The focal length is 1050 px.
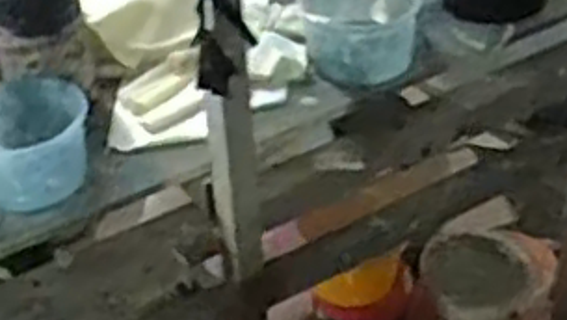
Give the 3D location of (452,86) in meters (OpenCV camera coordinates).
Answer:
(0.163, -0.071, 1.035)

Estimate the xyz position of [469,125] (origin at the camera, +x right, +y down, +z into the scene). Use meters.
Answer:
(0.181, -0.034, 1.051)

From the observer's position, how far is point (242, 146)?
0.878 metres

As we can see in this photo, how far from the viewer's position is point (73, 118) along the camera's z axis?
923mm

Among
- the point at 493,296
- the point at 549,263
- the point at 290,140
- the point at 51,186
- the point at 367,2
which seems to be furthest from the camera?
the point at 549,263

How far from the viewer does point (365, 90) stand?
3.277 ft

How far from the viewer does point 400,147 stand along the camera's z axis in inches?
40.67

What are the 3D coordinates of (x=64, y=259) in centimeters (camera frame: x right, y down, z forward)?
(-19.0, 8.6, 90.3)

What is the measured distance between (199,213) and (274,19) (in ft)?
0.790

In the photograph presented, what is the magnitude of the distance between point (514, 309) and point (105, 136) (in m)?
0.552

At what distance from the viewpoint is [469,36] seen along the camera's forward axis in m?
1.059

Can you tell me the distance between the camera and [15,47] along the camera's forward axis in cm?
92.1

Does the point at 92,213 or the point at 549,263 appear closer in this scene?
the point at 92,213

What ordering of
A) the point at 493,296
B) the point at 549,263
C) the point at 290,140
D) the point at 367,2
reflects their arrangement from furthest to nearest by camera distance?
the point at 549,263
the point at 493,296
the point at 367,2
the point at 290,140

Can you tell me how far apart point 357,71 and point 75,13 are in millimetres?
269

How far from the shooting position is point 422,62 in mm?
1031

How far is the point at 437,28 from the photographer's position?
1.060 m

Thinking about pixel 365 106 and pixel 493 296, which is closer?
pixel 365 106

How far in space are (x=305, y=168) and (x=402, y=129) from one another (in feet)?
0.360

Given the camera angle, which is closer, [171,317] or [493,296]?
[171,317]

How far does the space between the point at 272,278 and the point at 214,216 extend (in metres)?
0.093

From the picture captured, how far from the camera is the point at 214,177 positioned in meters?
0.892

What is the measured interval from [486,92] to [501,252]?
27.8cm
